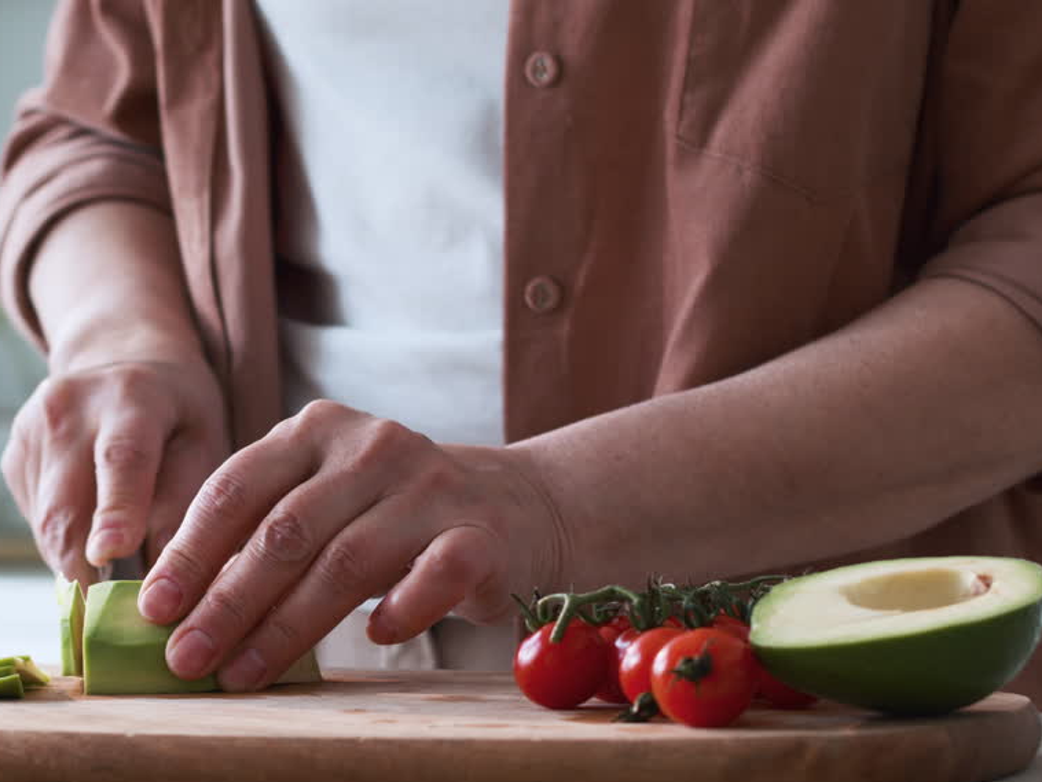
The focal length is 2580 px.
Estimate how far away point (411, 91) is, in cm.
123.7
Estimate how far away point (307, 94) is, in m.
1.295
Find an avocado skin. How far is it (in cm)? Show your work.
Pixel: (914, 664)
Edge pixels: (777, 678), (1038, 639)
Span in pixels = √((1038 - 777)² + (678 - 639)²) = 264 px
Physical span ≈ 9.0 cm
Depth = focal length · physical span / span in pixels = 2580 · 9.0 / 264 = 88.0 cm
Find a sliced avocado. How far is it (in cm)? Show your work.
Pixel: (145, 649)
Edge pixels: (83, 632), (316, 682)
Span in pixels = √((316 - 83)² + (682 - 632)²) = 238 px
Physical span ≈ 9.4 cm
Depth = focal length · physical span / span in pixels = 2580 · 9.4 / 238 = 101.9 cm
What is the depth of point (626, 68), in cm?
118.2
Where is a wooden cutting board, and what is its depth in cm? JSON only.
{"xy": [329, 738], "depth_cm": 85.8}
